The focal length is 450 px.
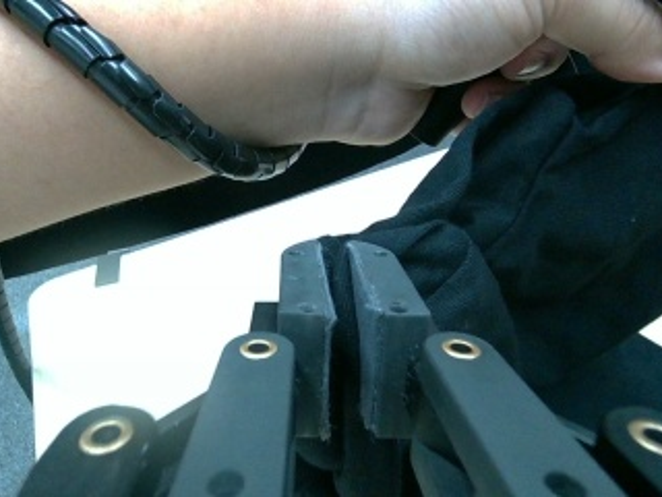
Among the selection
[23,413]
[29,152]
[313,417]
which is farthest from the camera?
[23,413]

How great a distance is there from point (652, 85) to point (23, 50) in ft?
0.592

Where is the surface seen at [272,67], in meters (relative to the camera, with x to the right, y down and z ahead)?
(-0.017, -0.051, 0.126)

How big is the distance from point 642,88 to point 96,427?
0.173m

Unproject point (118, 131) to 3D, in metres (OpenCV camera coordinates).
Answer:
(-0.059, -0.032, 0.120)

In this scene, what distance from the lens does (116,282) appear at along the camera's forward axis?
0.366 metres

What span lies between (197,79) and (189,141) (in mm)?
18

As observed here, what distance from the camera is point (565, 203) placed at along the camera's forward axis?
0.143m

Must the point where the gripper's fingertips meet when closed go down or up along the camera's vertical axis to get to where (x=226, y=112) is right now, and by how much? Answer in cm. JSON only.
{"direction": "up", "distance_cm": 4.6}

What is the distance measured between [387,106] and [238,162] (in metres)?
0.054

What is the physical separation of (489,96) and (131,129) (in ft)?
0.398

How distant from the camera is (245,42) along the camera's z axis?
12.1cm

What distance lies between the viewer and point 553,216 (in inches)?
5.56

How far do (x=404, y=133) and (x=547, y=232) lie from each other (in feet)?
0.191

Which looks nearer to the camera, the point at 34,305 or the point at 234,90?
the point at 234,90

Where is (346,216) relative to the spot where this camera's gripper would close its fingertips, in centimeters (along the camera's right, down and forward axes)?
(1.5, -3.7, 32.6)

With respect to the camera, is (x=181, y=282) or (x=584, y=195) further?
(x=181, y=282)

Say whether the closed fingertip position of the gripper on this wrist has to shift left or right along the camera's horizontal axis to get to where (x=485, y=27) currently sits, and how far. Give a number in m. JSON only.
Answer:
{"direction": "right", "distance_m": 0.044}

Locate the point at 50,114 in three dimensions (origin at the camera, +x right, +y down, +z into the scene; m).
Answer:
(-0.073, -0.035, 0.111)

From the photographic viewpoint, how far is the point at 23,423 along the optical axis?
0.932 meters

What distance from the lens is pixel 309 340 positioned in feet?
0.257

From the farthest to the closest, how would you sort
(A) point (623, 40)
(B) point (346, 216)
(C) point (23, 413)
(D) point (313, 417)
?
(C) point (23, 413) > (B) point (346, 216) > (A) point (623, 40) > (D) point (313, 417)

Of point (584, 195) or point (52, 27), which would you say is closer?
point (52, 27)

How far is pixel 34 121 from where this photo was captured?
11.0 cm

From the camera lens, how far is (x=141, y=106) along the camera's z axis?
4.30 inches

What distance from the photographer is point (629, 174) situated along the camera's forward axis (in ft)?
0.473

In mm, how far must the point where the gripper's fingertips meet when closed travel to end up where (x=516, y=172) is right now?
72
